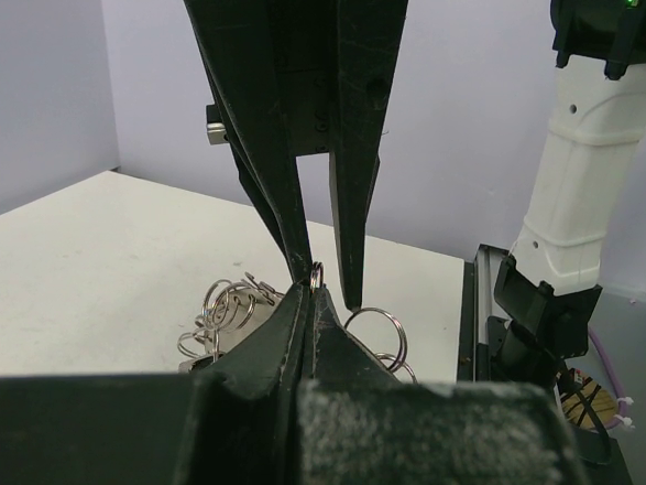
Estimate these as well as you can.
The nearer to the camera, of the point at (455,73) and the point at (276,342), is the point at (276,342).
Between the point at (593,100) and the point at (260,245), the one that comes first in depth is the point at (593,100).
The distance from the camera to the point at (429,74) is 65.5 cm.
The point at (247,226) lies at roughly 72.0 cm from the camera.
